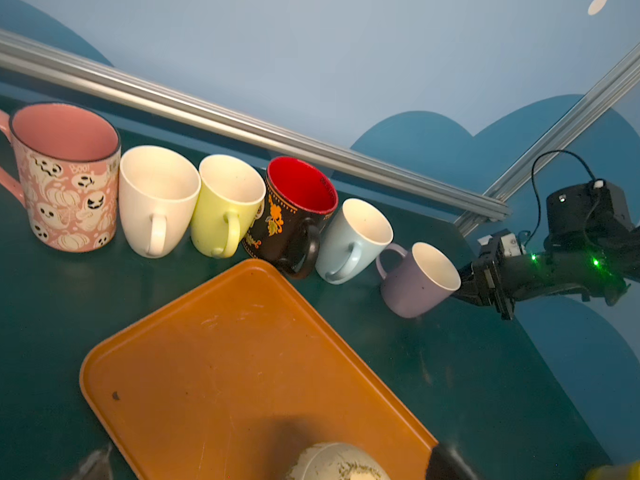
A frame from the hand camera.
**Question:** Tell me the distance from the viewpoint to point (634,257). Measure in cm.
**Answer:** 40.5 centimeters

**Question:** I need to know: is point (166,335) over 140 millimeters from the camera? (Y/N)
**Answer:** Y

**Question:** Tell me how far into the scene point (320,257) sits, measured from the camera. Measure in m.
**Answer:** 0.483 meters

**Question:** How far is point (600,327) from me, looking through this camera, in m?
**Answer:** 0.657 meters

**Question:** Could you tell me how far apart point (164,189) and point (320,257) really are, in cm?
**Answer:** 24.1 centimeters

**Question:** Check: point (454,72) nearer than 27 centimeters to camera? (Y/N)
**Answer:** N

